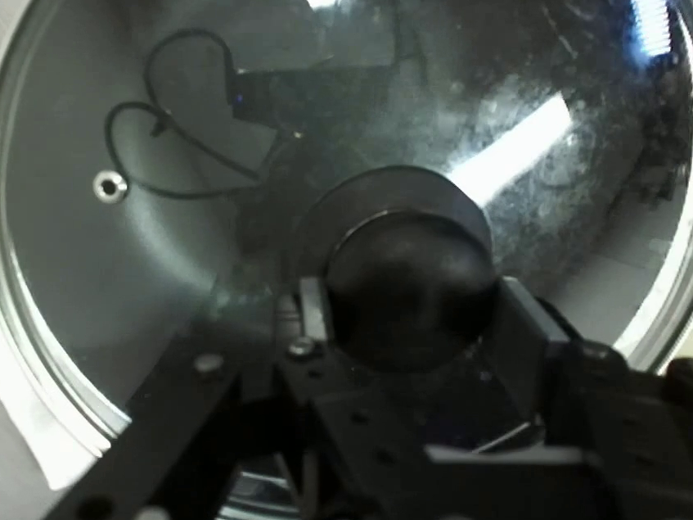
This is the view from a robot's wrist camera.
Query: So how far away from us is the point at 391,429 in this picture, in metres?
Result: 0.096 m
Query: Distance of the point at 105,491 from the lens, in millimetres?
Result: 85 mm
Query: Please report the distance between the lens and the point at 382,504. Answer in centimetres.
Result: 8.0 cm
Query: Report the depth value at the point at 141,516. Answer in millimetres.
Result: 81 mm
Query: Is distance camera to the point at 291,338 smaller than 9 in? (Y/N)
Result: Y
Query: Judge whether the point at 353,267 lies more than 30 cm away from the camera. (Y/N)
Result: N
